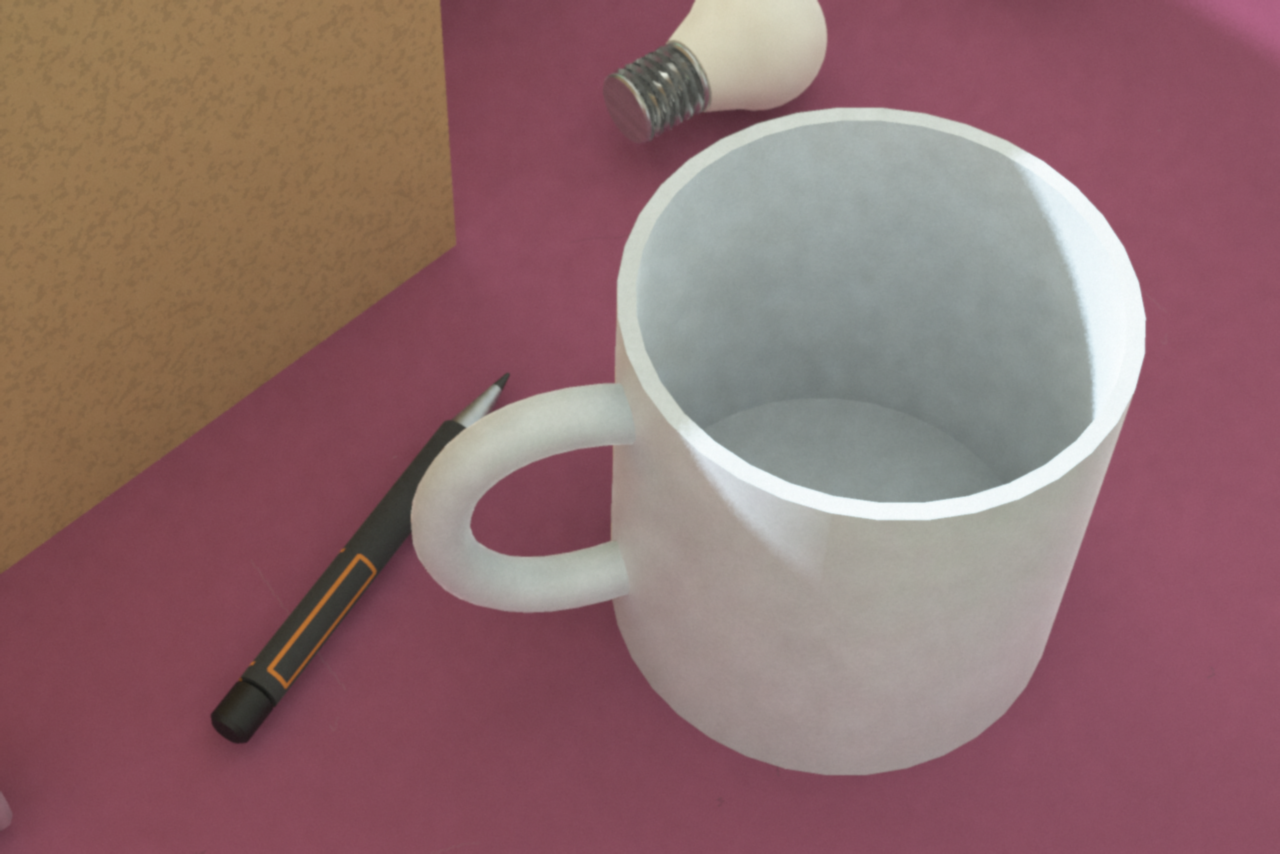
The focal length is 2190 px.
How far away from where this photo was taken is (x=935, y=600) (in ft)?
1.14

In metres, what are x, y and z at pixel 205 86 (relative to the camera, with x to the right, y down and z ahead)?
(-0.074, -0.058, 0.373)

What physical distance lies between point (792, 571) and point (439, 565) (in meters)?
0.06

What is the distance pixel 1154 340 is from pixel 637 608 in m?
0.13

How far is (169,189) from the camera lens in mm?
383

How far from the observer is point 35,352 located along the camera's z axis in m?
0.38

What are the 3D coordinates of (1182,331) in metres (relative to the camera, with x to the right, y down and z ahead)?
(0.113, -0.020, 0.456)

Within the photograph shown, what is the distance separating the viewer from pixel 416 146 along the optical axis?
0.43m

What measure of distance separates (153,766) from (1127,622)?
18.2 centimetres

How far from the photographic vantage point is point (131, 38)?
35.2cm

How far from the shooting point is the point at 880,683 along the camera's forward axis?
0.37m

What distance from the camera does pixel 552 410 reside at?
1.143 ft

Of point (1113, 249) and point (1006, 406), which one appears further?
point (1006, 406)

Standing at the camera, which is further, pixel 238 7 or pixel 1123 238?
pixel 1123 238

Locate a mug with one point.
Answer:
(842, 378)

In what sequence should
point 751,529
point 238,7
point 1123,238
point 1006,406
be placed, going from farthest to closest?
1. point 1123,238
2. point 1006,406
3. point 238,7
4. point 751,529

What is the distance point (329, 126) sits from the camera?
406 mm

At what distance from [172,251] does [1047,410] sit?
16.1 cm
